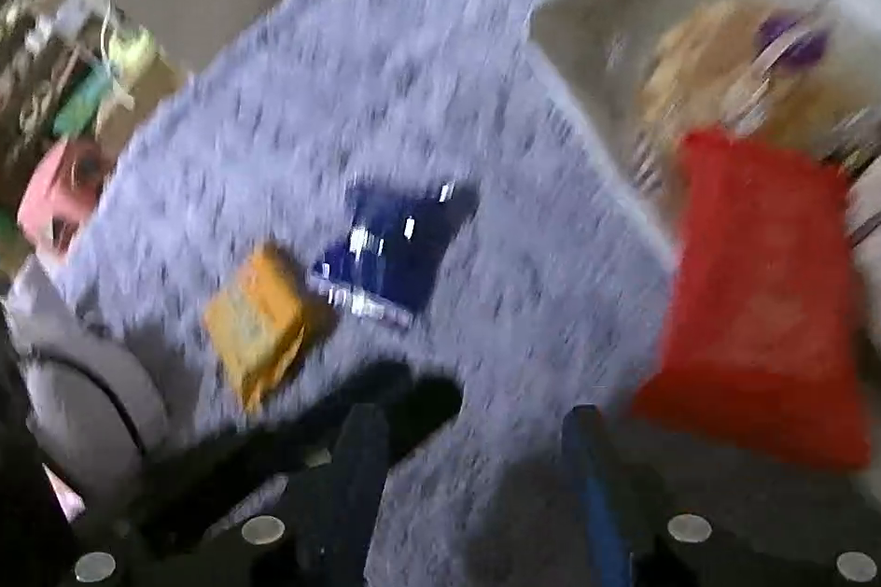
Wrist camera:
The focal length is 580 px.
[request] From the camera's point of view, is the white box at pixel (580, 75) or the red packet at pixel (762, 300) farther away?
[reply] The white box is further.
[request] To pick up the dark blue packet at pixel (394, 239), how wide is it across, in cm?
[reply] Probably around 5.4 cm.
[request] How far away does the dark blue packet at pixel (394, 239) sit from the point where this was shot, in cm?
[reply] Maybe 29.7 cm.
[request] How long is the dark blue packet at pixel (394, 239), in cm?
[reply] Estimated 8.0 cm.
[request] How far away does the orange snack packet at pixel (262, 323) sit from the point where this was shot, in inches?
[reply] It's roughly 12.9 in from the lens.
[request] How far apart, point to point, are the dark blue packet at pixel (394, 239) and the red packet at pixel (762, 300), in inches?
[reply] Roughly 7.9 in in a straight line.
